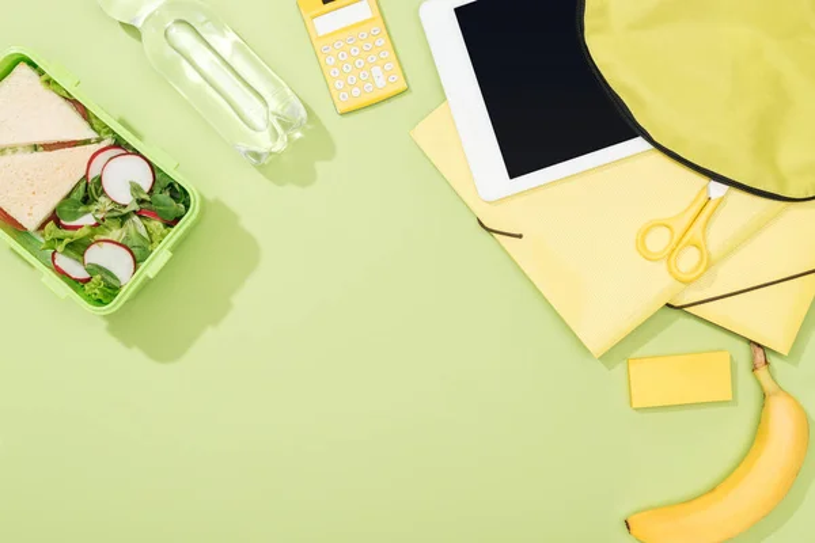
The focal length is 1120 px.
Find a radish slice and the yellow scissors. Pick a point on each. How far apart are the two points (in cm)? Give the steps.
Radish slice: pixel (112, 258), depth ~ 84.2 cm
Yellow scissors: pixel (685, 234), depth ~ 85.3 cm
Offset in the image plane ~ 43.4 cm
Depth offset = 85.3 - 84.2 = 1.1 cm
Straight-line distance = sqrt(offset in the image plane**2 + depth offset**2) = sqrt(43.4**2 + 1.1**2) = 43.4 cm
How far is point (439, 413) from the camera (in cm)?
89.5
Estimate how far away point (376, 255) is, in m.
0.890
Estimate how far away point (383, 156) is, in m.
0.886
